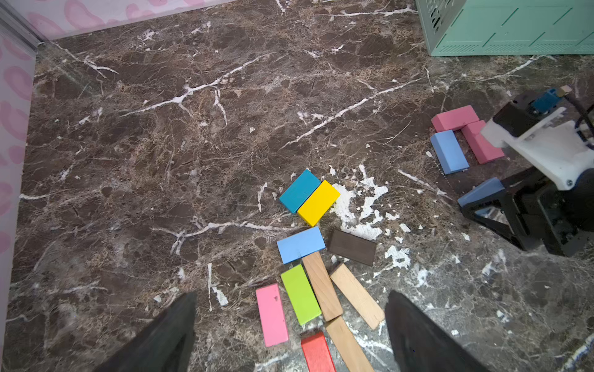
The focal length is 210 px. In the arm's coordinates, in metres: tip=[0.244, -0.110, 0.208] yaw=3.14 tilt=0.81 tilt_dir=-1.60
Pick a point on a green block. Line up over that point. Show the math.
Green block: at (295, 282)
Going straight down, the gripper lands at: (286, 278)
Error right in the image ≈ 0.011 m
Error up in the image ≈ -0.003 m
Image right, in the arm's axes = (cos(yaw), sin(yaw)) = (cos(3.14), sin(3.14)) = (-1.000, 0.002)
Image up, in the arm's axes = (-sin(yaw), cos(yaw)) = (-0.002, -1.000)
Move = error right × image right + error up × image up = 0.011 × (-1.000, 0.002) + (-0.003) × (-0.002, -1.000) = (-0.011, 0.003) m
Target = tip + move = (0.244, -0.110) + (-0.011, 0.003) = (0.233, -0.107) m
Length of the move = √((-0.011)² + 0.003²) = 0.011 m
Lined up before moving (within 0.02 m)? 0.011 < 0.02, so yes
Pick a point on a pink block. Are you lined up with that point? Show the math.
Pink block: at (275, 331)
Going straight down, the gripper lands at: (286, 278)
Error right in the image ≈ -0.014 m
Error up in the image ≈ -0.054 m
Image right, in the arm's axes = (cos(yaw), sin(yaw)) = (cos(3.14), sin(3.14)) = (-1.000, 0.002)
Image up, in the arm's axes = (-sin(yaw), cos(yaw)) = (-0.002, -1.000)
Move = error right × image right + error up × image up = -0.014 × (-1.000, 0.002) + (-0.054) × (-0.002, -1.000) = (0.014, 0.054) m
Target = tip + move = (0.244, -0.110) + (0.014, 0.054) = (0.258, -0.056) m
Length of the move = √(0.014² + 0.054²) = 0.056 m
Lined up (within 0.02 m)? 0.056 ≥ 0.02, so no
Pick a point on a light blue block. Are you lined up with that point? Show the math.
Light blue block: at (298, 245)
Going straight down, the gripper lands at: (286, 278)
Error right in the image ≈ 0.015 m
Error up in the image ≈ 0.038 m
Image right, in the arm's axes = (cos(yaw), sin(yaw)) = (cos(3.14), sin(3.14)) = (-1.000, 0.002)
Image up, in the arm's axes = (-sin(yaw), cos(yaw)) = (-0.002, -1.000)
Move = error right × image right + error up × image up = 0.015 × (-1.000, 0.002) + 0.038 × (-0.002, -1.000) = (-0.015, -0.038) m
Target = tip + move = (0.244, -0.110) + (-0.015, -0.038) = (0.229, -0.148) m
Length of the move = √((-0.015)² + (-0.038)²) = 0.041 m
Lined up (within 0.02 m)? 0.041 ≥ 0.02, so no
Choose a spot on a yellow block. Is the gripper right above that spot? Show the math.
Yellow block: at (324, 195)
Going straight down, the gripper lands at: (286, 278)
Error right in the image ≈ 0.054 m
Error up in the image ≈ 0.103 m
Image right, in the arm's axes = (cos(yaw), sin(yaw)) = (cos(3.14), sin(3.14)) = (-1.000, 0.002)
Image up, in the arm's axes = (-sin(yaw), cos(yaw)) = (-0.002, -1.000)
Move = error right × image right + error up × image up = 0.054 × (-1.000, 0.002) + 0.103 × (-0.002, -1.000) = (-0.054, -0.103) m
Target = tip + move = (0.244, -0.110) + (-0.054, -0.103) = (0.190, -0.213) m
Length of the move = √((-0.054)² + (-0.103)²) = 0.116 m
Lined up (within 0.02 m)? 0.116 ≥ 0.02, so no
